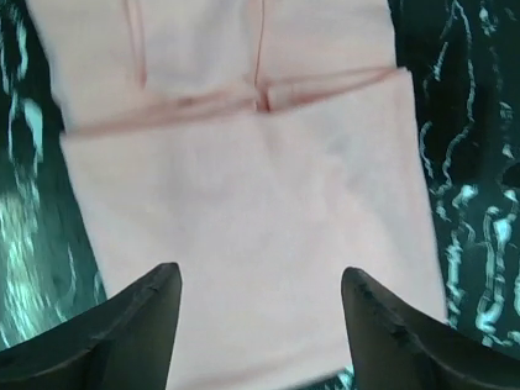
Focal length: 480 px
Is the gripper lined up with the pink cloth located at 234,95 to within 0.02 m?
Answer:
no
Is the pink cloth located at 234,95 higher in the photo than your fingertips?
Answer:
yes
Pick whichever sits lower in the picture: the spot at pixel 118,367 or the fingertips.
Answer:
the spot at pixel 118,367
